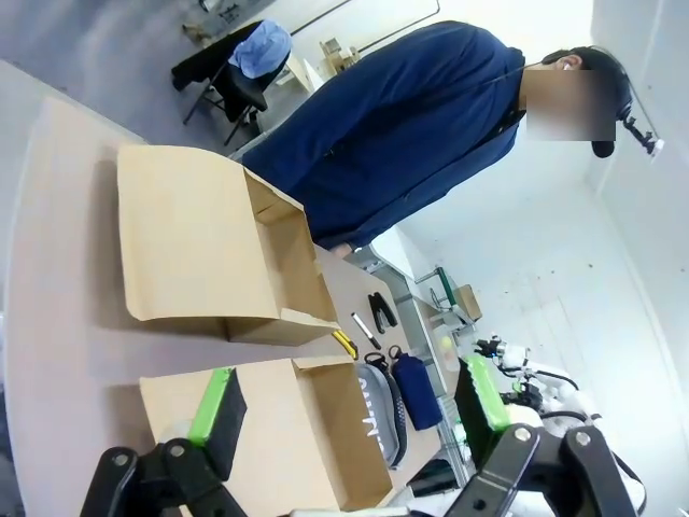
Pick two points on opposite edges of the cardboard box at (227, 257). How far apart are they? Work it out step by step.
Actual span: about 23.5 cm
Opposite edges: (227, 158), (227, 327)
Span in the image = 327 - 158 = 169 px
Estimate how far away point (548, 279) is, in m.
3.211
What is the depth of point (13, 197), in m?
0.276
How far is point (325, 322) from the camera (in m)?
0.596
